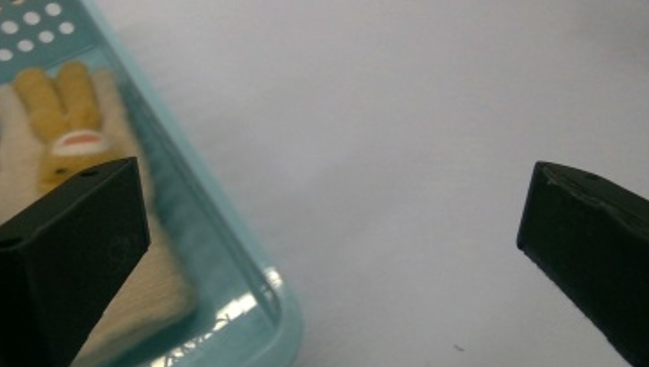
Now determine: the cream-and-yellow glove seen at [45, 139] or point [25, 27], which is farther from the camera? point [25, 27]
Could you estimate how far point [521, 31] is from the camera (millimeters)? 308mm
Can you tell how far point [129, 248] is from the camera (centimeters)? 8.3cm
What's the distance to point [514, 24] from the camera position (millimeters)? 311mm
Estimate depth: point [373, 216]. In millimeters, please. 234mm
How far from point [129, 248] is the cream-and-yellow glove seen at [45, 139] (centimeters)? 15.7cm
